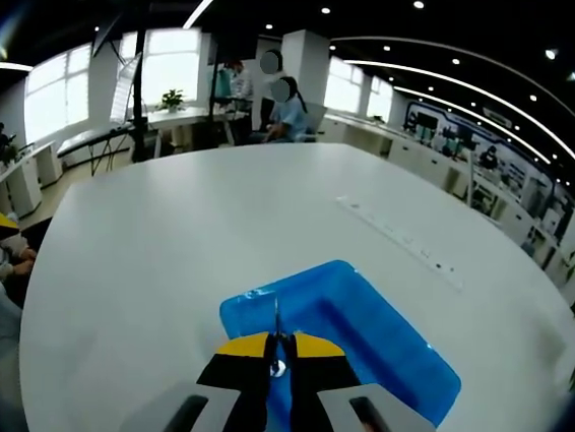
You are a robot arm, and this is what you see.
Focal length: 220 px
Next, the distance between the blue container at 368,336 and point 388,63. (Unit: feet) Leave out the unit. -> 17.2
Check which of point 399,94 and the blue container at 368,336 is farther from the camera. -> point 399,94
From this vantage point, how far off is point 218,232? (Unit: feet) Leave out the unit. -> 1.0
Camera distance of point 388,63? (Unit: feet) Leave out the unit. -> 11.3
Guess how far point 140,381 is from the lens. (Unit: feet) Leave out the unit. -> 0.3
